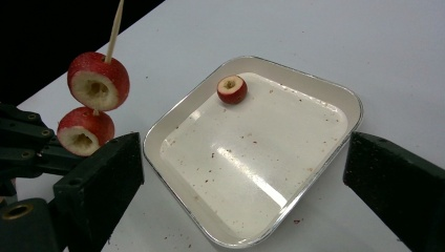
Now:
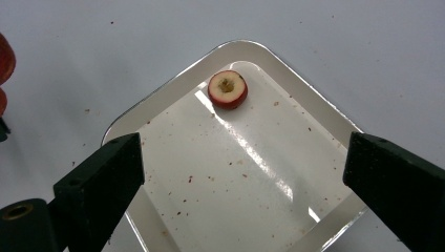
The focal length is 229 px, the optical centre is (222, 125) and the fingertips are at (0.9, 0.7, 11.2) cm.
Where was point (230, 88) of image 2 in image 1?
[232, 85]
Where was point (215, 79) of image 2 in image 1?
[221, 82]
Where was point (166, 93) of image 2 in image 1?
[187, 104]
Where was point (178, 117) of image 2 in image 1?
[199, 118]
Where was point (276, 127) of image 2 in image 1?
[273, 106]
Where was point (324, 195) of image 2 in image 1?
[323, 140]
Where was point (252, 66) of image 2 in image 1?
[250, 74]
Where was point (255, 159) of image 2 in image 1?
[261, 129]
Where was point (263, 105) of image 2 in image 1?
[262, 95]
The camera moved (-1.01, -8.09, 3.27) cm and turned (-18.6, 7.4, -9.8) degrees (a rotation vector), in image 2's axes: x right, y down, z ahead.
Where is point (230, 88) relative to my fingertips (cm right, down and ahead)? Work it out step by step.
In image 1: (232, 85)
Lens distortion: small
With the camera's turn undone = (232, 85) rotated by (18.6, -7.4, 9.8) degrees = (216, 1)
Parallax in y = 1 − 88 = -87 px
Pixels from centre = 1 − 125 = -124 px
Depth = (focal length × move down − pixels from centre × move ahead) / parallax = (229 × (-8.09) − (-124) × 3.27) / (-87) = (-1852.61 − (-405.48)) / (-87) = -1447.13 / (-87) = 16.6 cm
Right of the camera = (x − centre x) × depth / focal length = (230 − 222) × 16.6 / 229 = 0.6 cm
Down from the camera = (y − centre y) × depth / focal length = (88 − 125) × 16.6 / 229 = -2.7 cm
From the fingertips = (right, down, depth) − fingertips = (0.6, -2.7, 16.6) − (0.9, 0.7, 11.2) = (-0.3, -3.4, 5.4) cm
Between the fingers? no
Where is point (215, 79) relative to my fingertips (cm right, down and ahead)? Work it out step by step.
In image 1: (221, 82)
Lens distortion: small
With the camera's turn undone = (221, 82) rotated by (18.6, -7.4, 9.8) degrees = (204, -6)
Parallax in y = -6 − 79 = -85 px
Pixels from centre = -6 − 125 = -131 px
Depth = (focal length × move down − pixels from centre × move ahead) / parallax = (229 × (-8.09) − (-131) × 3.27) / (-85) = (-1852.61 − (-428.37)) / (-85) = -1424.24 / (-85) = 16.8 cm
Right of the camera = (x − centre x) × depth / focal length = (215 − 222) × 16.8 / 229 = -0.5 cm
Down from the camera = (y − centre y) × depth / focal length = (79 − 125) × 16.8 / 229 = -3.4 cm
From the fingertips = (right, down, depth) − fingertips = (-0.5, -3.4, 16.8) − (0.9, 0.7, 11.2) = (-1.4, -4.1, 5.6) cm
Between the fingers? no
